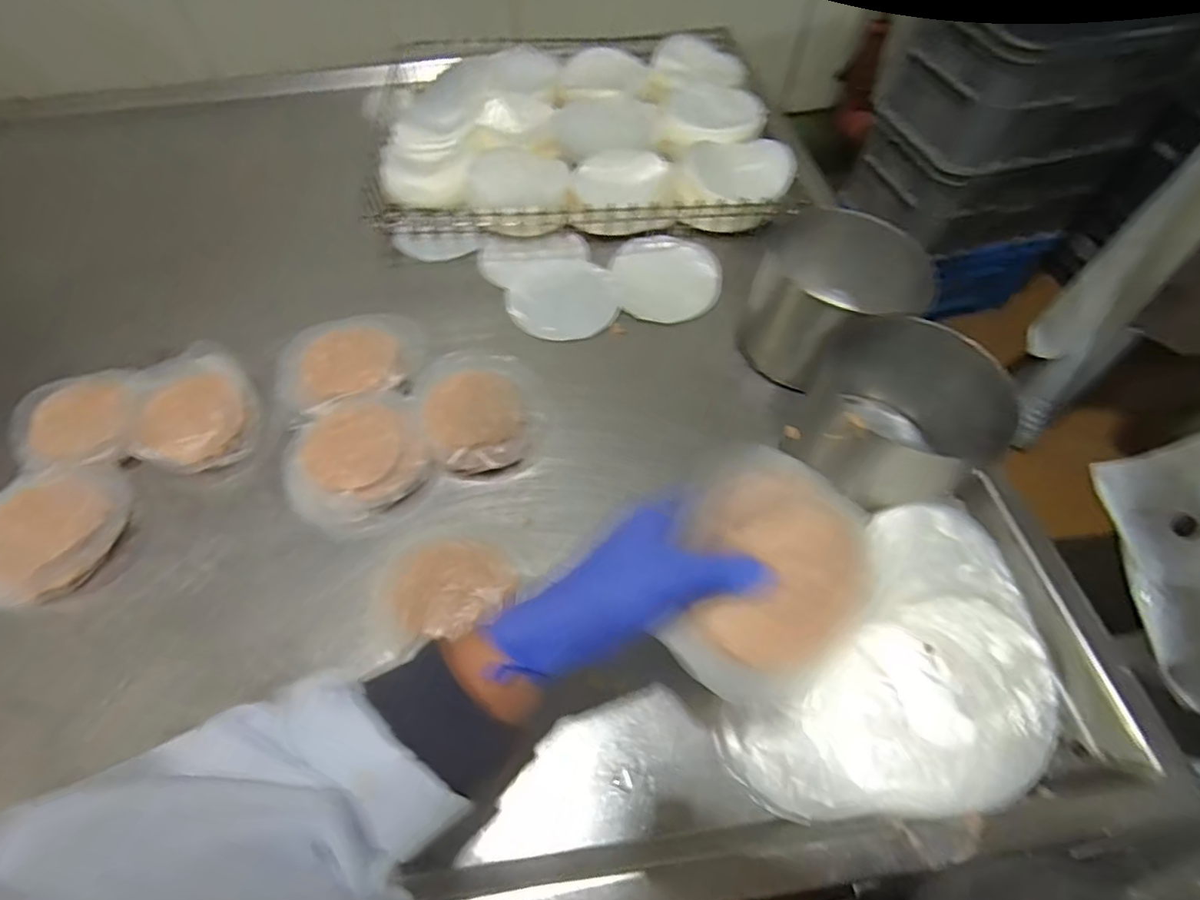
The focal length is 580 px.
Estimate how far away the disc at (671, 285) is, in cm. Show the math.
Edges: (607, 269), (721, 269)
True size ≈ 12.9 cm
Size in the image = 721 − 607 = 114 px
Depth = focal length × true size / size in the image = 580 × 12.9 / 114 = 65.6 cm
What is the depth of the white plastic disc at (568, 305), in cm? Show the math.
Edges: (504, 300), (619, 300)
True size ≈ 12.8 cm
Size in the image = 619 − 504 = 115 px
Depth = focal length × true size / size in the image = 580 × 12.8 / 115 = 64.6 cm
